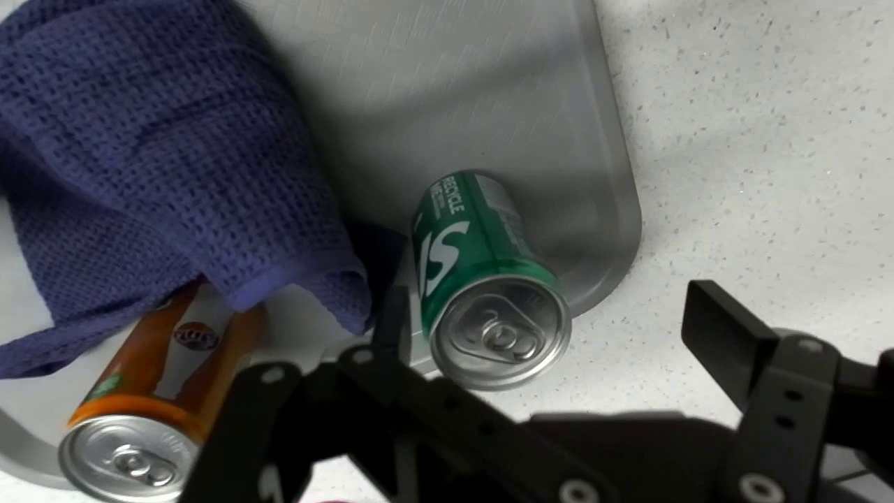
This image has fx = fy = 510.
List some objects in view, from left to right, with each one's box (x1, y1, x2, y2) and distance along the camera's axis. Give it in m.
blue cloth towel: [0, 0, 371, 378]; 0.179 m
gray plastic tray: [0, 0, 641, 487]; 0.247 m
orange soda can: [59, 282, 267, 503]; 0.198 m
green soda can: [412, 172, 571, 391]; 0.188 m

